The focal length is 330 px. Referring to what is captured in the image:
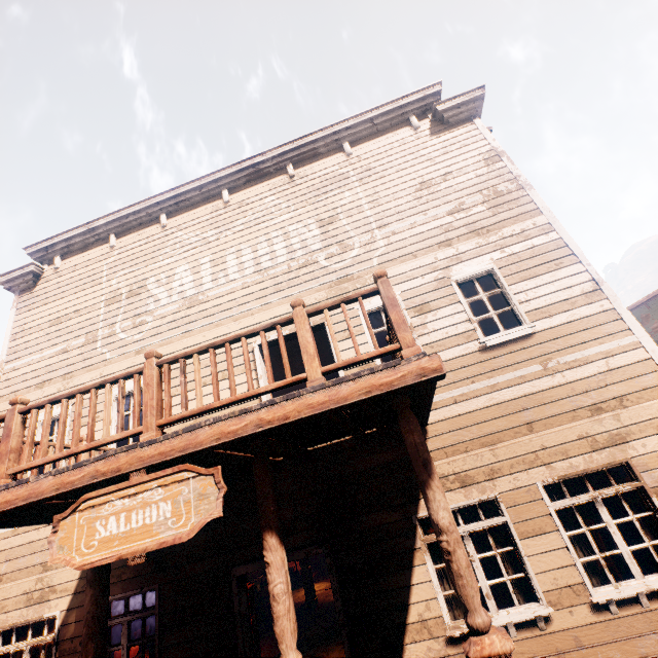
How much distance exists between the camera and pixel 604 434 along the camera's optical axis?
5207mm

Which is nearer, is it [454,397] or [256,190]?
[454,397]

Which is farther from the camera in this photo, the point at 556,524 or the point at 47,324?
the point at 47,324

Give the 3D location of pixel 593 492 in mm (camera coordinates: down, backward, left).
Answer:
(2477, -4969, -3998)

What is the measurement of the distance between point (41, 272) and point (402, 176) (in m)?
10.9

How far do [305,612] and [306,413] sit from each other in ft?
36.8

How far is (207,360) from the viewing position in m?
7.44

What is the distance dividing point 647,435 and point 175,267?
10323 millimetres

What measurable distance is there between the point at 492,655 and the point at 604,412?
4439mm

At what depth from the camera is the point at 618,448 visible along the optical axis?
5090 mm

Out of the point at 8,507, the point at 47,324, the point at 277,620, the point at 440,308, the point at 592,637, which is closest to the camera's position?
the point at 277,620

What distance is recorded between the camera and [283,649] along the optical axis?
2.87 metres

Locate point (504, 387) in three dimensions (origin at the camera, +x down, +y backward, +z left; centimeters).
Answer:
(102, -580, -309)

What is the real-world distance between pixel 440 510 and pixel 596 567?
3769mm

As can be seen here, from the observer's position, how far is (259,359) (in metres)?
7.02

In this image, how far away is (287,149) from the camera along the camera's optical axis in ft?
30.4

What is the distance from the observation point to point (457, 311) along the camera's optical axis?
655 cm

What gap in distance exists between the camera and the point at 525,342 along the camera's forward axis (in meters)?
6.02

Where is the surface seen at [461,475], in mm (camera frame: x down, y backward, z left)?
(2416, -5426, -2179)

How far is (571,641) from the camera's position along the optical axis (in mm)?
4375

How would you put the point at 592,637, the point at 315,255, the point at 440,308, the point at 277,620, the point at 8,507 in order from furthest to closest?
the point at 315,255, the point at 440,308, the point at 592,637, the point at 8,507, the point at 277,620

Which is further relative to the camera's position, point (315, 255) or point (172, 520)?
point (315, 255)

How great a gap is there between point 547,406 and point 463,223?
4.13 meters
